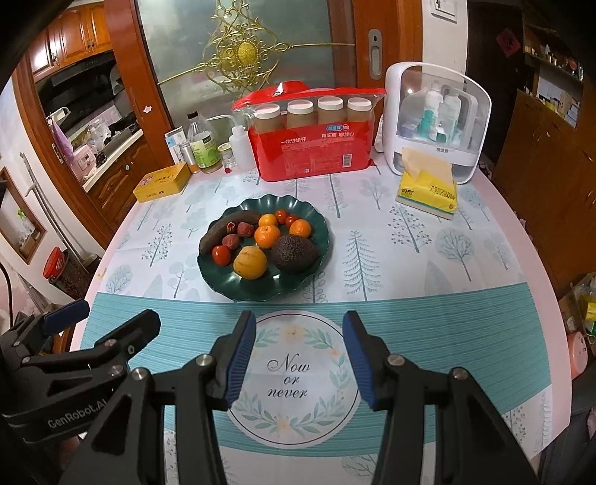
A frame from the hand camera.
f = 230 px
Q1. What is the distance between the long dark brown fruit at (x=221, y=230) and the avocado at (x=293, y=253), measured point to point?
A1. Approximately 15.8 cm.

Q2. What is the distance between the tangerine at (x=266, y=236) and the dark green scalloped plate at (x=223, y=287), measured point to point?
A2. Approximately 11.3 cm.

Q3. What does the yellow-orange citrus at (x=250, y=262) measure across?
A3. Approximately 5.2 cm.

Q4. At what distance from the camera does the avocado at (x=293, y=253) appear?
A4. The avocado at (x=293, y=253) sits about 34.2 cm away.

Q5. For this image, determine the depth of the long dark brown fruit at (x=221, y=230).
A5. The camera is 40.7 cm from the long dark brown fruit at (x=221, y=230).

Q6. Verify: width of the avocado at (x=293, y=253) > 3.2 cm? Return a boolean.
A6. true

